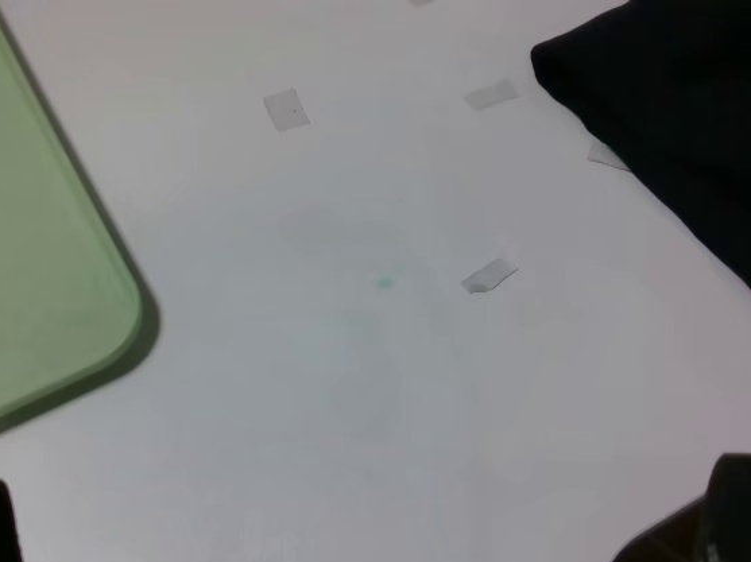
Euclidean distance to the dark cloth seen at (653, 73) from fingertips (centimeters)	42.2
